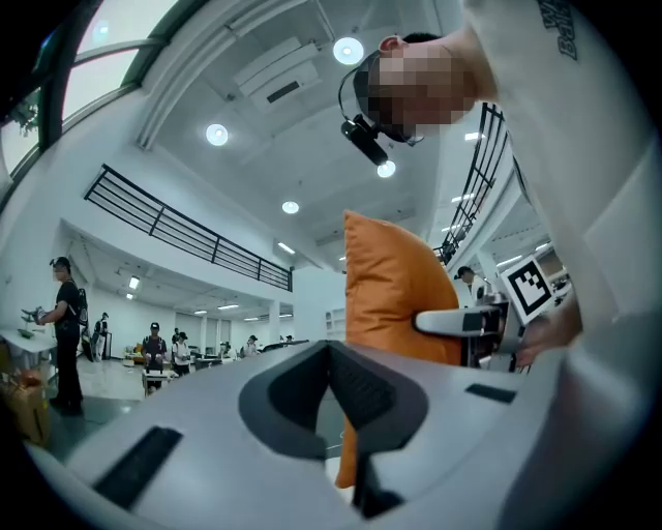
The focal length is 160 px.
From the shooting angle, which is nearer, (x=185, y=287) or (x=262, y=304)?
(x=185, y=287)

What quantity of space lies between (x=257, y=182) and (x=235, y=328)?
24.332ft

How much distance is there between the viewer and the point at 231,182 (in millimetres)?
3960

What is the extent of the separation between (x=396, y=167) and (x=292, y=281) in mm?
5606

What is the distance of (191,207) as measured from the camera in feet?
9.562

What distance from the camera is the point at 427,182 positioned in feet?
14.693

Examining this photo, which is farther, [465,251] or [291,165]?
[291,165]

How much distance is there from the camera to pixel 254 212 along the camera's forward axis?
4.779 meters

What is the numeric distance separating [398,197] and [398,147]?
89.24 inches

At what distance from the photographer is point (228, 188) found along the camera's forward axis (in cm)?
386.1

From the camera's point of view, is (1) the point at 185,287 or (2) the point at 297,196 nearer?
(1) the point at 185,287

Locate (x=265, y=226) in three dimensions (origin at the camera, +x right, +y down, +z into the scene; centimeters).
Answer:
(-222.4, -133.9, 517.0)

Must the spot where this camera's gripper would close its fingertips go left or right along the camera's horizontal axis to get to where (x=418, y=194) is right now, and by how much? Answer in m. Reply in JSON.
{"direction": "right", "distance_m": 3.688}

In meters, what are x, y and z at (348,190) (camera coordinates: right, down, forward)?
(0.728, -2.778, 5.558)

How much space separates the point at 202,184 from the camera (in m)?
3.207

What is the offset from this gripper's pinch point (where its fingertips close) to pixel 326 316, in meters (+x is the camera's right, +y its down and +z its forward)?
(-0.082, 1.515, 4.457)

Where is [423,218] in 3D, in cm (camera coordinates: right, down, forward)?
(430.4, -206.5, 631.5)

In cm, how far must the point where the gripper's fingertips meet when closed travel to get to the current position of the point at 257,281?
460.2

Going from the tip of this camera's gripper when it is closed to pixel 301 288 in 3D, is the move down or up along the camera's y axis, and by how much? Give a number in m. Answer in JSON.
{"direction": "down", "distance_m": 0.790}

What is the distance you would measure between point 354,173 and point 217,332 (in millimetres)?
9716

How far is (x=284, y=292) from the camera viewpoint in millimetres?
5227

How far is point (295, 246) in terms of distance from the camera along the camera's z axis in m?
6.645

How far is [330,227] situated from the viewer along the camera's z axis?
742.0 centimetres

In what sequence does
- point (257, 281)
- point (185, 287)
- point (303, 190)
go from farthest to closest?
point (303, 190)
point (257, 281)
point (185, 287)

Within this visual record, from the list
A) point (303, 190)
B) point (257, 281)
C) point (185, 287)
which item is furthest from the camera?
point (303, 190)

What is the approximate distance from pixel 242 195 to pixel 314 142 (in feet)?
8.971

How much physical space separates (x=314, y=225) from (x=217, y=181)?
4.389 meters
